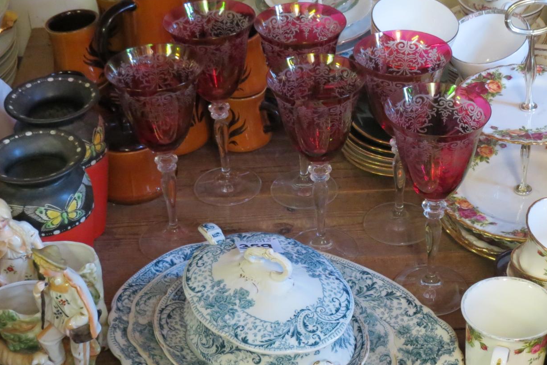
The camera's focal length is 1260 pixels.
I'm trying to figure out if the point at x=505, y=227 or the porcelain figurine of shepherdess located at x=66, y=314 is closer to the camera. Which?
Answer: the porcelain figurine of shepherdess located at x=66, y=314
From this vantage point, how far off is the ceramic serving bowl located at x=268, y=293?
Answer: around 108.8 cm
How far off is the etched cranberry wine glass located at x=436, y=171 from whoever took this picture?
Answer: around 117.2 cm
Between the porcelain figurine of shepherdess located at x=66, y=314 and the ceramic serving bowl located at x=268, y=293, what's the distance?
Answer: around 17.4 cm
